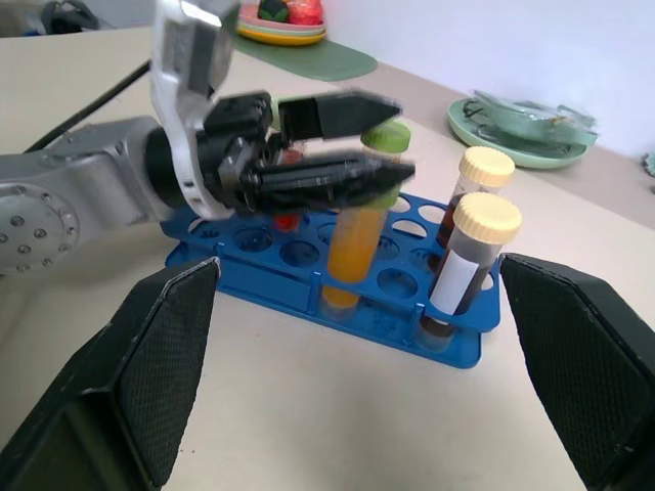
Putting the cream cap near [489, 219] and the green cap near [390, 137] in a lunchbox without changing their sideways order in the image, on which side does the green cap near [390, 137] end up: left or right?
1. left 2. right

1

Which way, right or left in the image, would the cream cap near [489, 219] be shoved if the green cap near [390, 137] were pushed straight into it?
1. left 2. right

2

